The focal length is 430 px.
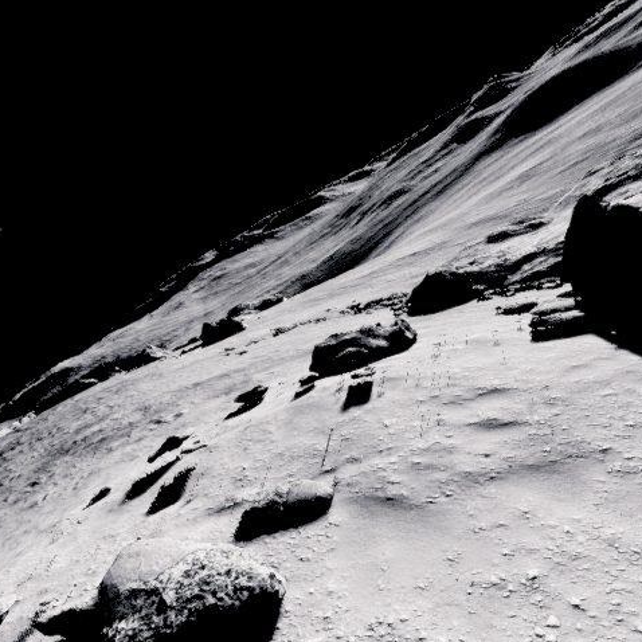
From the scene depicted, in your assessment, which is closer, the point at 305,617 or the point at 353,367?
the point at 305,617

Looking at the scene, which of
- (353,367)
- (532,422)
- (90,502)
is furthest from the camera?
(353,367)

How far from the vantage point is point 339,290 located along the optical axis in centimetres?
5249

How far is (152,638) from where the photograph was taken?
3.32m

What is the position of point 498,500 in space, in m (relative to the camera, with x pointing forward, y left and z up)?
(4.26, -1.77, -1.81)

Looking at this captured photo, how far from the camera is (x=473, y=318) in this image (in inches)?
599

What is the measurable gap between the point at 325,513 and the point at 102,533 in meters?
4.22

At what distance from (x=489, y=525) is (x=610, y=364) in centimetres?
401

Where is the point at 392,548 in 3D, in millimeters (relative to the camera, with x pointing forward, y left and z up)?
(3999, -682, -2181)

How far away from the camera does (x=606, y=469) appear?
171 inches

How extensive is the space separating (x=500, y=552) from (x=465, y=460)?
1.53 metres

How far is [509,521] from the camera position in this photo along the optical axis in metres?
3.94

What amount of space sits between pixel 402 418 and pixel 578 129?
93679 mm

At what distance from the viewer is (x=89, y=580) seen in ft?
16.1

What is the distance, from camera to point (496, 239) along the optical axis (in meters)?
35.8

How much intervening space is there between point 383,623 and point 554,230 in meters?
31.1

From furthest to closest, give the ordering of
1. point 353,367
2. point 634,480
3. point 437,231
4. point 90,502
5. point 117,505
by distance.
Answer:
point 437,231 → point 353,367 → point 90,502 → point 117,505 → point 634,480

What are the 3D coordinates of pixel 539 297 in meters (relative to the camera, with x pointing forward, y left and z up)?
(16.61, -8.20, 0.81)

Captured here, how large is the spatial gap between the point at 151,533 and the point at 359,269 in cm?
6306

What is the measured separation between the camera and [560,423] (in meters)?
5.35

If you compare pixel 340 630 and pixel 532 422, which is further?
pixel 532 422

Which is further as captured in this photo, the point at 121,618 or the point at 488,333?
the point at 488,333

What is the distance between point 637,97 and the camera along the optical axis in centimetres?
7267
